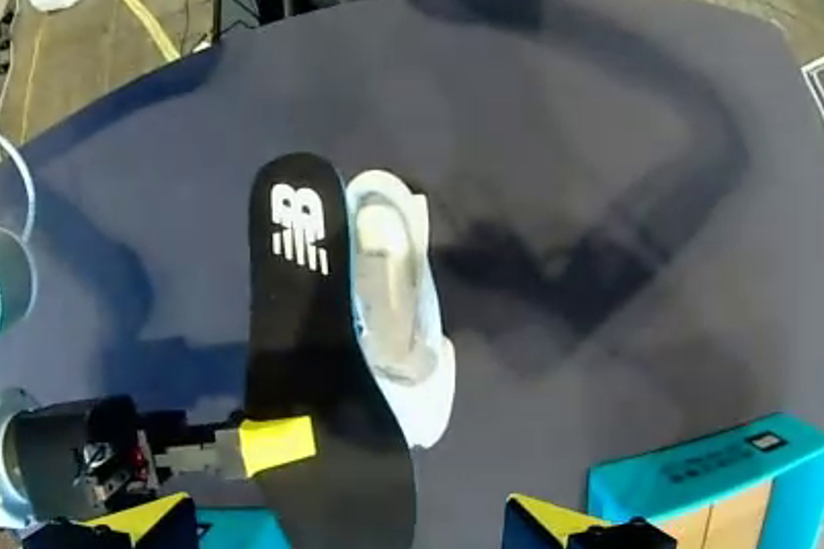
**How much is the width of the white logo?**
3 cm.

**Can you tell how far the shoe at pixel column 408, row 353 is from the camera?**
39 cm.

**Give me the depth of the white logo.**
24 cm.

